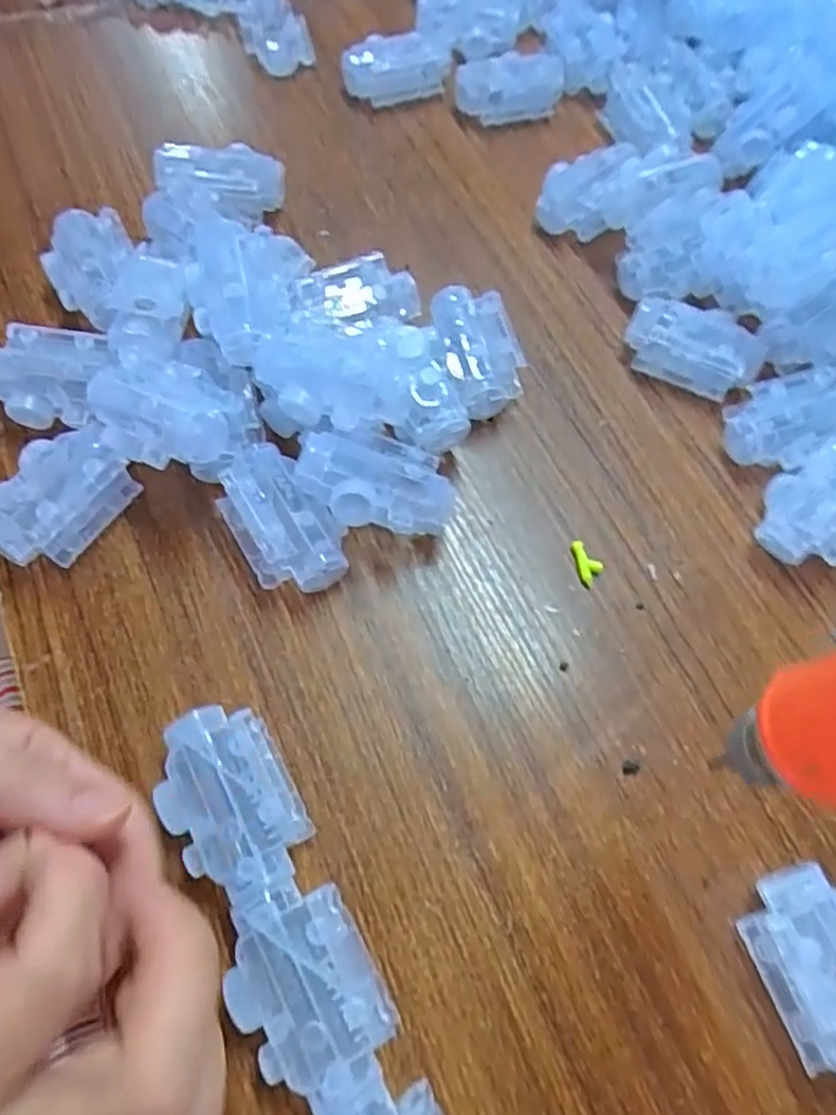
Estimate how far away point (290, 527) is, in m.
0.295
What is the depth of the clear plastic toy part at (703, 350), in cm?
37.1
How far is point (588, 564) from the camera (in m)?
0.323
